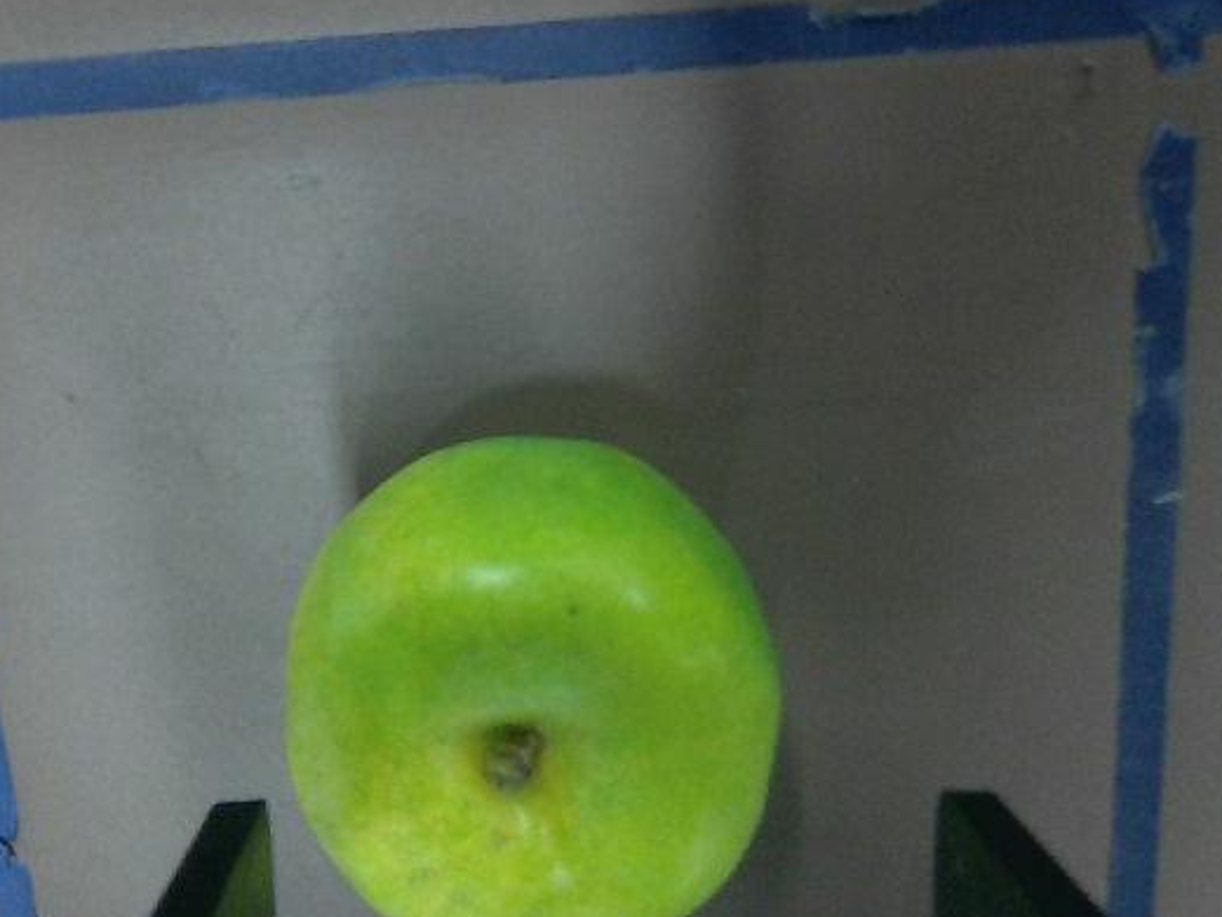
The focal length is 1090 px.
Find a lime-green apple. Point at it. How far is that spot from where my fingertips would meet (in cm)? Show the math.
Where the fingertips would meet: pixel (596, 821), depth ~ 16.0 cm
Lime-green apple: pixel (534, 694), depth ~ 15.7 cm
Forward = object depth - fingertip depth = 15.7 - 16.0 = -0.3 cm
Right of the fingertips ~ -0.9 cm
Down from the fingertips ~ -1.9 cm
Total distance = sqrt(forward**2 + right**2 + down**2) = sqrt((-0.3)**2 + (-0.9)**2 + (-1.9)**2) = 2.1 cm
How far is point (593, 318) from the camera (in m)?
0.20
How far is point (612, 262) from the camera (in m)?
0.20
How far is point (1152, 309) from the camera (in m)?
0.20
